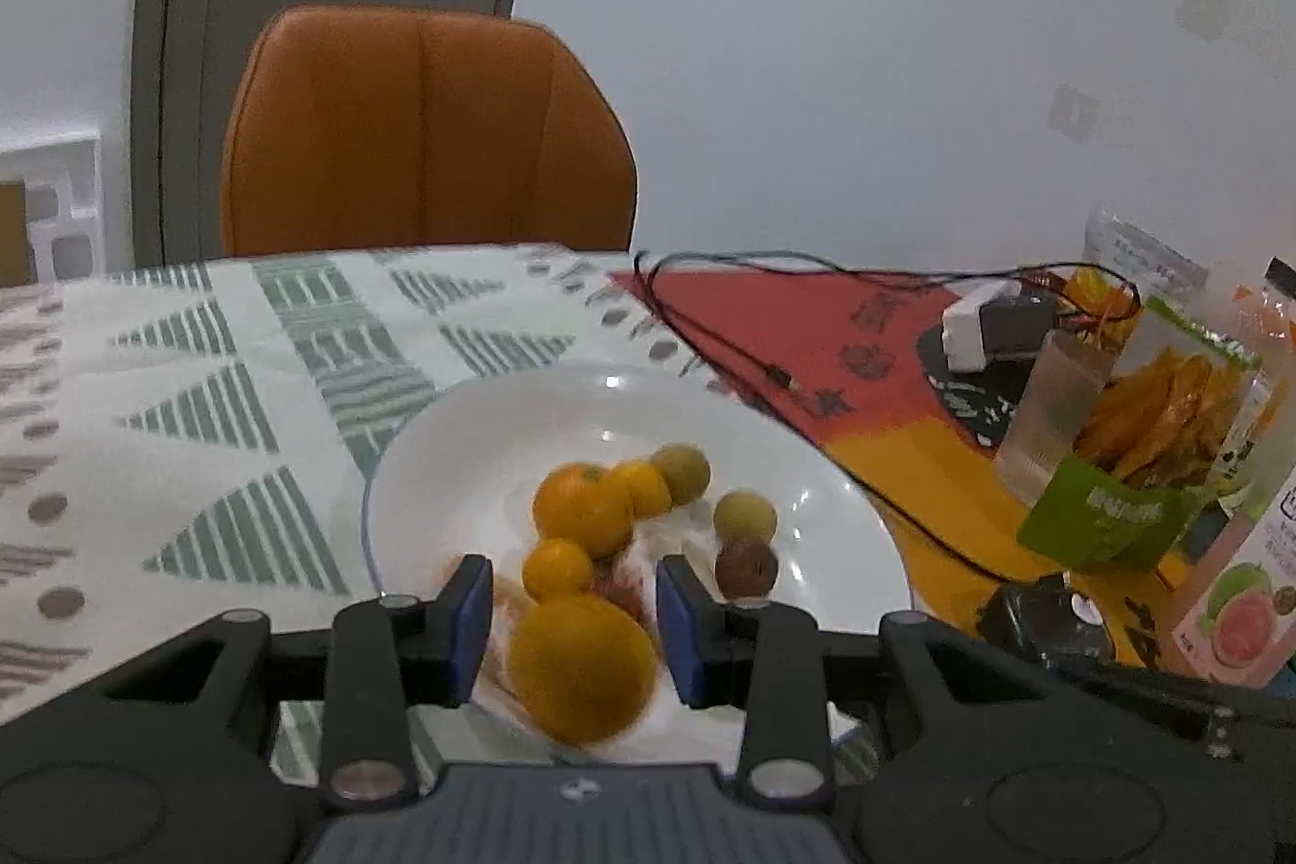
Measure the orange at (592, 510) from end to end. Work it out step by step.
True size: about 3.8 cm
Edge pixels: (539, 489), (632, 527)
Apparent size = sqrt((632 - 539)^2 + (527 - 489)^2) = 100 px
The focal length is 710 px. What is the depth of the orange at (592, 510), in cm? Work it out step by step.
Depth = focal length * true size / apparent size = 710 * 3.8 / 100 = 27.0 cm
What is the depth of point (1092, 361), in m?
0.35
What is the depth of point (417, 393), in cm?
34.8
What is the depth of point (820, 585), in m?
0.27
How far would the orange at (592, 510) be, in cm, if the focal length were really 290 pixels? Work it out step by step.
Depth = focal length * true size / apparent size = 290 * 3.8 / 100 = 11.0 cm
